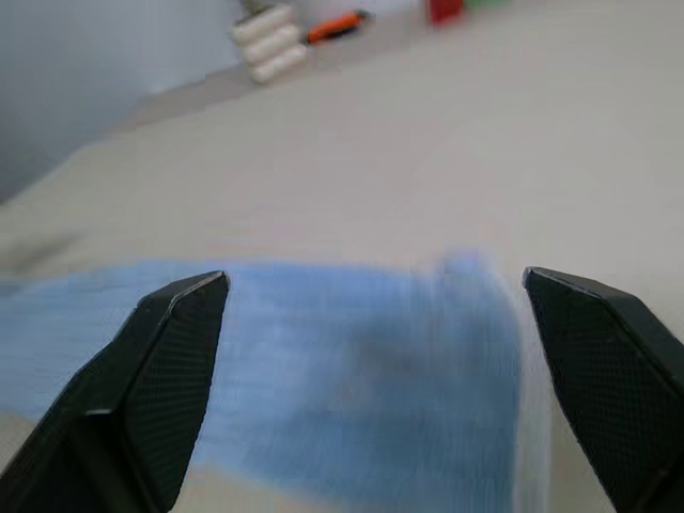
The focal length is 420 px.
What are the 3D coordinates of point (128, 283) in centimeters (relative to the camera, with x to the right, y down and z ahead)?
(-14.2, 1.9, 28.2)

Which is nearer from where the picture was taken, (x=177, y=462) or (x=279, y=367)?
(x=177, y=462)

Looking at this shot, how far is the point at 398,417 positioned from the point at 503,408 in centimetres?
3.7

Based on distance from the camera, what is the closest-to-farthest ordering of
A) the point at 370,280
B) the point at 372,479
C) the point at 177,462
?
the point at 177,462 < the point at 372,479 < the point at 370,280

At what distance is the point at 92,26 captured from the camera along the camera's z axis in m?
0.812

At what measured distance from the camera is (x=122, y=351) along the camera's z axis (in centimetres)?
6.4

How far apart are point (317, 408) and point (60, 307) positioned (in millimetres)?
233

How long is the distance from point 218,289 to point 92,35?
97.4 cm

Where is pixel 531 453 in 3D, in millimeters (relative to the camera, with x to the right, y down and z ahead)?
(60, 61, 128)

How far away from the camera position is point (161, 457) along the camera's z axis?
0.065 meters

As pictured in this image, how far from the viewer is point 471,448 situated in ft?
0.441

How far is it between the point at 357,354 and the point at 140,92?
2.965ft

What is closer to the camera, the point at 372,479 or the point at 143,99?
the point at 372,479

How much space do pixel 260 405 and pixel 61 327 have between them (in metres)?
0.185

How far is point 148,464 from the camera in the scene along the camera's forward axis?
0.062 metres

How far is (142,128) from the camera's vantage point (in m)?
0.718

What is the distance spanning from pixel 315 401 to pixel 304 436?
14 millimetres

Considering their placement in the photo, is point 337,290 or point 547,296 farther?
point 337,290

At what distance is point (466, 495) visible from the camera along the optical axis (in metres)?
0.126

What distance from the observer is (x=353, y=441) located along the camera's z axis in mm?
152

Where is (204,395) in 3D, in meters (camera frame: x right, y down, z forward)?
(-0.027, 0.028, 0.084)

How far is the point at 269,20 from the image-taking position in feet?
1.804

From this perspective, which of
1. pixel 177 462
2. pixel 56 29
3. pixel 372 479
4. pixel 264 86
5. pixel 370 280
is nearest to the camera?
pixel 177 462
